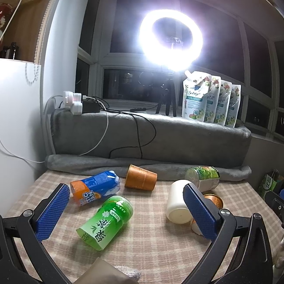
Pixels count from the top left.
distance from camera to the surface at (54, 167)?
14.9 inches

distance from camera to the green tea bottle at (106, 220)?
7.9 inches

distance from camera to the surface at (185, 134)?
17.2 inches

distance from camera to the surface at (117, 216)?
8.6 inches

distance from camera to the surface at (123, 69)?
41.5 inches

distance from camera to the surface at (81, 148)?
17.3 inches

